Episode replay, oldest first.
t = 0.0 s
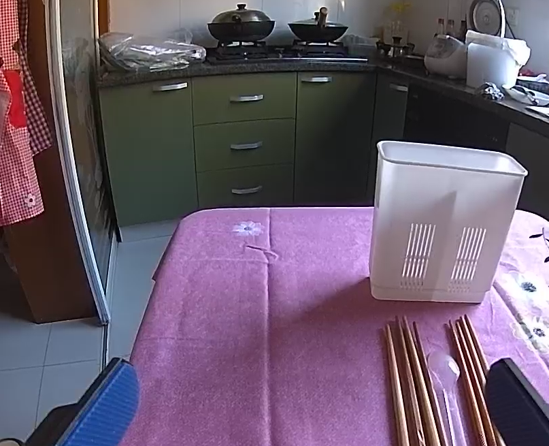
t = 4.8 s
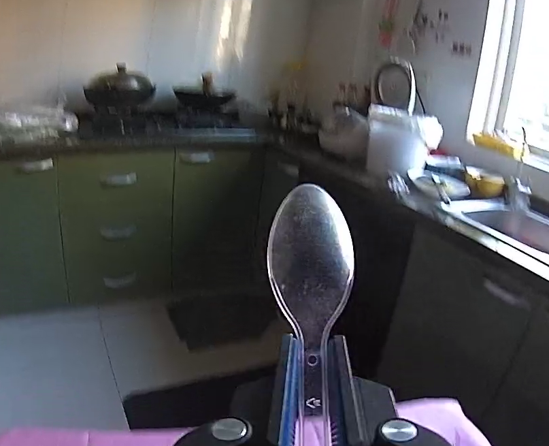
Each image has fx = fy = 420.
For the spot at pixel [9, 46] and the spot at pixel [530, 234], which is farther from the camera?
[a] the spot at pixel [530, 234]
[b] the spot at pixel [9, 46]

[b]

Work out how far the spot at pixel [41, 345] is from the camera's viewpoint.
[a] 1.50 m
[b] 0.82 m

[a]

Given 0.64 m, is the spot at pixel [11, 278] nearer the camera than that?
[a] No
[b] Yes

[a]

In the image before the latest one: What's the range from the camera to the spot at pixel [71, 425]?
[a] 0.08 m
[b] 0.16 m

[a]

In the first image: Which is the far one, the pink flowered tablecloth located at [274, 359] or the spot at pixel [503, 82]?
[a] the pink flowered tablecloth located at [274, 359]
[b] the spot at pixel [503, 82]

[b]

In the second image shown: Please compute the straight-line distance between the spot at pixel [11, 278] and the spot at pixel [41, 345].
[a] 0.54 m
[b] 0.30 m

[b]

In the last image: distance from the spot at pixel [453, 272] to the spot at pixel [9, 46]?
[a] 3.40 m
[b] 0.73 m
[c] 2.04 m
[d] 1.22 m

[c]

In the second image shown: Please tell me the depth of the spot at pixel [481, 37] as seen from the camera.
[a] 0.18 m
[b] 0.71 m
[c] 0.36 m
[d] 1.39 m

[d]

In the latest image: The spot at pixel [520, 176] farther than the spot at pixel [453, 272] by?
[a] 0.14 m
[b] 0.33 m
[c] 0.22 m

[b]

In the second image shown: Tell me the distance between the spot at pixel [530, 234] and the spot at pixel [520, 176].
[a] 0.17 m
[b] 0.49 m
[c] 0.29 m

[c]

